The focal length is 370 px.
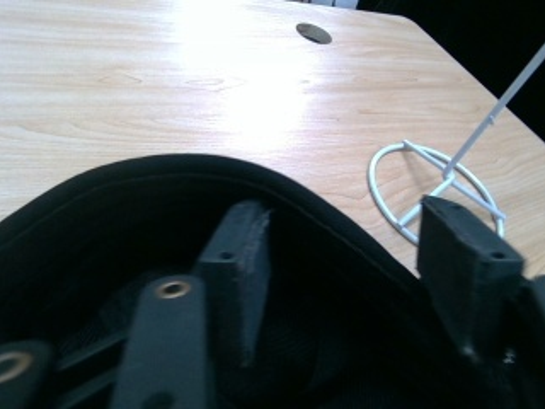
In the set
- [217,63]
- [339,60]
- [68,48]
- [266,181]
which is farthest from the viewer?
[339,60]

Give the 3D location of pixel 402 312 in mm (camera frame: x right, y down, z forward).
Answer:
(37, 30, 101)

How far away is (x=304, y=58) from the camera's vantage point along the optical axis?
0.423 metres

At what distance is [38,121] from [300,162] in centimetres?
18.9

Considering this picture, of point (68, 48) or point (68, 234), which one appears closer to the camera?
point (68, 234)

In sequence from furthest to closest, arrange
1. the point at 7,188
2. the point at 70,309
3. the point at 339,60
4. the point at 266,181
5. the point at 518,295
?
the point at 339,60
the point at 7,188
the point at 70,309
the point at 266,181
the point at 518,295

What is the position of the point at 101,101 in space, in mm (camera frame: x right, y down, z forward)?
(-130, -79, 293)

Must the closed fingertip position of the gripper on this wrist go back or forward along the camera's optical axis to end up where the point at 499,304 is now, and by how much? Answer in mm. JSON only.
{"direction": "back", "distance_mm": 42}

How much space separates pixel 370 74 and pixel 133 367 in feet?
1.500

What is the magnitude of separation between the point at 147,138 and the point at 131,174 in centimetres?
17.0

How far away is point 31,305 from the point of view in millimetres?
139

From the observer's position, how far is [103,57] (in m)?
0.327

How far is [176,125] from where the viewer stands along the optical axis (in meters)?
0.299

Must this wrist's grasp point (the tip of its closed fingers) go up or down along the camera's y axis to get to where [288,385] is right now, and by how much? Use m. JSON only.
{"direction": "down", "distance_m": 0.074}

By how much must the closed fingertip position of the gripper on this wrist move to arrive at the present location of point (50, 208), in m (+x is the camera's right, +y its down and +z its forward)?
(-0.086, -0.006, 0.005)

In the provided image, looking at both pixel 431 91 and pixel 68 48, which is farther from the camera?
pixel 431 91

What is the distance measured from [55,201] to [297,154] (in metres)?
0.219

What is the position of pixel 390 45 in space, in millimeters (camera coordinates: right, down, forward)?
(172, -231, 521)

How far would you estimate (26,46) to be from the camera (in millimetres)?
310

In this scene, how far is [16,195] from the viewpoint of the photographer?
0.227 m

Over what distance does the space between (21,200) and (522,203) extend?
0.424 metres

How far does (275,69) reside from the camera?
0.391 m

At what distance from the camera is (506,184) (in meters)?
0.374

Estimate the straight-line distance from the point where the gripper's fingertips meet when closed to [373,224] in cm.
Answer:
18.5

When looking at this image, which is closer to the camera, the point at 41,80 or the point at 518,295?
the point at 518,295

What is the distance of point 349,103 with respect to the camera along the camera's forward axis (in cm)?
39.0

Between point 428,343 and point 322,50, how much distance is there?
0.422 m
